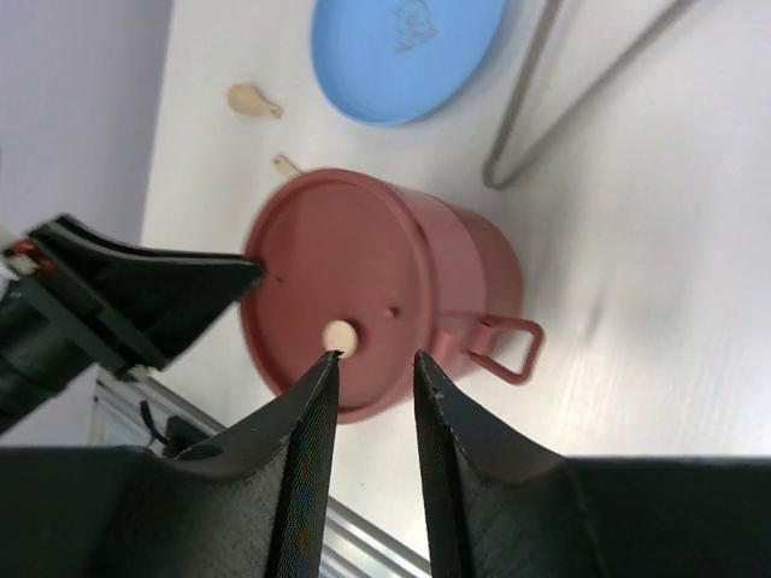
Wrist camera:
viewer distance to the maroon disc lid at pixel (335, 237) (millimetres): 272
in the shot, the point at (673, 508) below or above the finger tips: below
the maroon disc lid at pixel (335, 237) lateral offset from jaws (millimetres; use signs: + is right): -25
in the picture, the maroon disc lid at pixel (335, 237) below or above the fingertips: above
